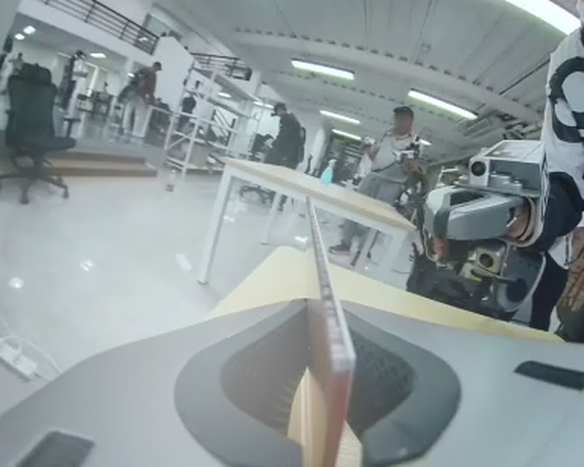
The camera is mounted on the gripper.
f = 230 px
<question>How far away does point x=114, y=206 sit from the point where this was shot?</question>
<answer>1.72 metres</answer>
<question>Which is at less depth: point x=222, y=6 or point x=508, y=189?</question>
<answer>point x=508, y=189</answer>
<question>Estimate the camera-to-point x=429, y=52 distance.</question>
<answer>2.12 metres</answer>
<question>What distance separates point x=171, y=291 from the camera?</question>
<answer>1.18 metres</answer>
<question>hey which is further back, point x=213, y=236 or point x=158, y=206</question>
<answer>point x=158, y=206</answer>
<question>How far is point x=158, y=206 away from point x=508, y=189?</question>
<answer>2.44 metres</answer>
